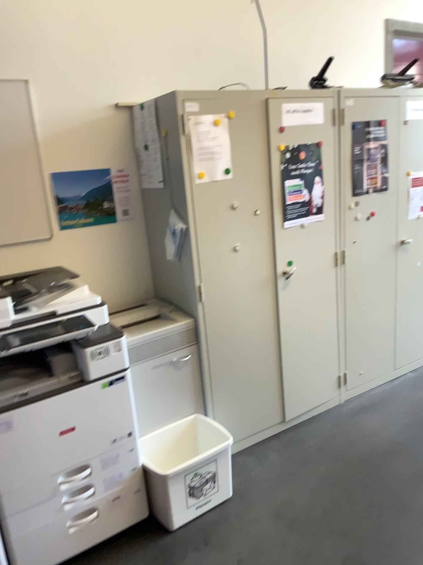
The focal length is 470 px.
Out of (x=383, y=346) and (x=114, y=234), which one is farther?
(x=383, y=346)

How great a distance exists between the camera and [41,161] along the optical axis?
229cm

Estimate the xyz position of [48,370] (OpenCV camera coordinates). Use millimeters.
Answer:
(-649, 378, 1873)

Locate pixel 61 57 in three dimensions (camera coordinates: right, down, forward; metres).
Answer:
(-0.72, -1.06, 2.28)

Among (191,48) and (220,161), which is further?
(191,48)

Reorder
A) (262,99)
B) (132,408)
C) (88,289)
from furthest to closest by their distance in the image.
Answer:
1. (88,289)
2. (262,99)
3. (132,408)

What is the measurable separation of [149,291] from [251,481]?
115 centimetres

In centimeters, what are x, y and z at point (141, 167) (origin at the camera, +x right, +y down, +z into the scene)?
(-36, -56, 241)

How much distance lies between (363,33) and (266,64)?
97cm

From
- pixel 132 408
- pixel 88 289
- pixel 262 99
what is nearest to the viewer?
pixel 132 408

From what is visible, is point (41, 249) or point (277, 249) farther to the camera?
point (277, 249)

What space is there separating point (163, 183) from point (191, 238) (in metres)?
0.33

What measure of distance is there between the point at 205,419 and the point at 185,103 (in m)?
1.55

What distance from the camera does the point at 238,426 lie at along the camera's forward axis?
2.59m

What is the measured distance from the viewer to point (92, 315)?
2.01m

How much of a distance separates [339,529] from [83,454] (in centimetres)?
114

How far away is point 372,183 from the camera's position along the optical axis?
9.53 ft

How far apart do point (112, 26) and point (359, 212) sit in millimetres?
1740

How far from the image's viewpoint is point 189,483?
2090mm

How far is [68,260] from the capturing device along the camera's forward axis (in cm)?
245

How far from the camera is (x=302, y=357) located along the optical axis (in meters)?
2.79

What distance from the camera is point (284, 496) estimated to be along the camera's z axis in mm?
2238

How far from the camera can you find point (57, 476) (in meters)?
1.85
